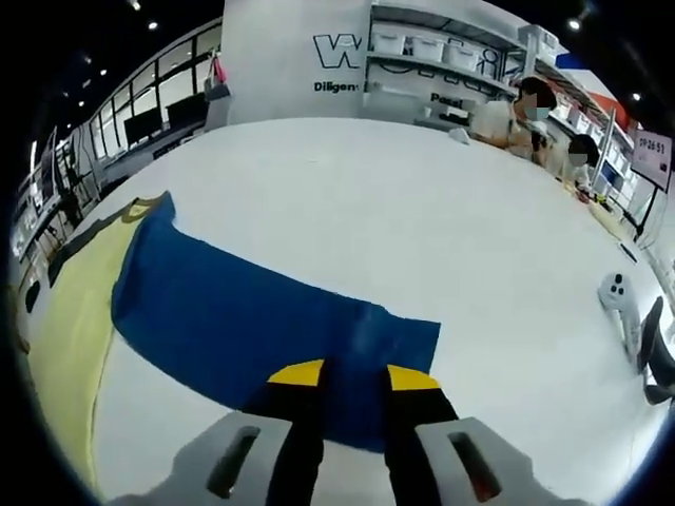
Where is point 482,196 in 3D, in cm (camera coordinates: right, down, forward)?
(21.8, -11.1, 31.0)

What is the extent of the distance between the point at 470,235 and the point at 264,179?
11.65 inches

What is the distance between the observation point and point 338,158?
1.238ft

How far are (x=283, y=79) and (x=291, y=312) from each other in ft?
9.169

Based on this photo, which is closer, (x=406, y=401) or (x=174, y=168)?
(x=406, y=401)

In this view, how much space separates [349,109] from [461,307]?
2.611 metres

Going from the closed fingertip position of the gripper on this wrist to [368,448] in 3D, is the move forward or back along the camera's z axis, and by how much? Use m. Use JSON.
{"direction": "back", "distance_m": 0.040}

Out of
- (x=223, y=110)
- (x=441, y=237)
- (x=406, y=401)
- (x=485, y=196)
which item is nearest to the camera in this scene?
(x=406, y=401)

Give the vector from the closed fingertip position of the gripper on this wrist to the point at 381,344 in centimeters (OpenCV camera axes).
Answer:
(0.8, -0.6, 0.4)

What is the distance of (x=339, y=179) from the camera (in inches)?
12.07

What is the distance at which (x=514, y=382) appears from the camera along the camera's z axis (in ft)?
0.360

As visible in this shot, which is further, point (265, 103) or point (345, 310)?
point (265, 103)

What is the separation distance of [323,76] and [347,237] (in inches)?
102.77

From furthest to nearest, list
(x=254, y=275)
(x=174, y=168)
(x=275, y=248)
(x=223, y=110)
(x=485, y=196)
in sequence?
(x=223, y=110), (x=174, y=168), (x=485, y=196), (x=275, y=248), (x=254, y=275)

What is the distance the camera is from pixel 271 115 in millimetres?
2119

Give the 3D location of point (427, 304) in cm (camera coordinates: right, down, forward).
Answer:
(5.8, 3.0, 16.0)

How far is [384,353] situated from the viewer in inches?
4.96

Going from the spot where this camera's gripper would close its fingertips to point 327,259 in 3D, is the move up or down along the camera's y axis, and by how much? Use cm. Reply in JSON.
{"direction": "up", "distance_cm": 5.9}

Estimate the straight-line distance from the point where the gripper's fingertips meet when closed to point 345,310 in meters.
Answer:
0.037

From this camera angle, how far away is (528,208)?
0.310 meters

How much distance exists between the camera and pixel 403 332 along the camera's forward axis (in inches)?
5.46

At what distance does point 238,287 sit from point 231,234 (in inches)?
3.07

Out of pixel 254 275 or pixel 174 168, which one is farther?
pixel 174 168

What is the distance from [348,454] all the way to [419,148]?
585mm

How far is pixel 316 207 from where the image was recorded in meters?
0.249

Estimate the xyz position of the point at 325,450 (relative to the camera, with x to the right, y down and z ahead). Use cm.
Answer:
(-1.3, 9.9, 8.7)

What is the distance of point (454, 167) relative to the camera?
1.322 feet
